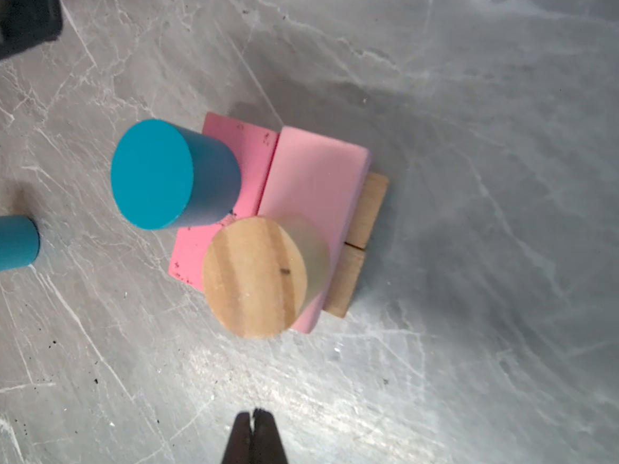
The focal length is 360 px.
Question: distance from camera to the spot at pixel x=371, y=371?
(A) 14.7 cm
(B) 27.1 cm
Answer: (A)

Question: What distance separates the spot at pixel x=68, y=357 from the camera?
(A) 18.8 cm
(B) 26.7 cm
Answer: (A)

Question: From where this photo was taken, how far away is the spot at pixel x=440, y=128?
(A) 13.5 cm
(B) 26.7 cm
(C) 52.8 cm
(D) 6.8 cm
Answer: (A)

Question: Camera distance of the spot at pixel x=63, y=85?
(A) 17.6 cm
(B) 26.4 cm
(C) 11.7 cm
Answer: (A)

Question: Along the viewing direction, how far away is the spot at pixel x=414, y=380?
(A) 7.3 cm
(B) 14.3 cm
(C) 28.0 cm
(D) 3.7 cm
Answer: (B)

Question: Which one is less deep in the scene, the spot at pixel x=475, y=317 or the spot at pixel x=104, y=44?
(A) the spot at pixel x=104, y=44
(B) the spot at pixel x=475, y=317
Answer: (B)

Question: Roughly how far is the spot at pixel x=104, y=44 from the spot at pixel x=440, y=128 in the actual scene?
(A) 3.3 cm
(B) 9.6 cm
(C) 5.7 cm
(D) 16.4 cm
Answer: (D)

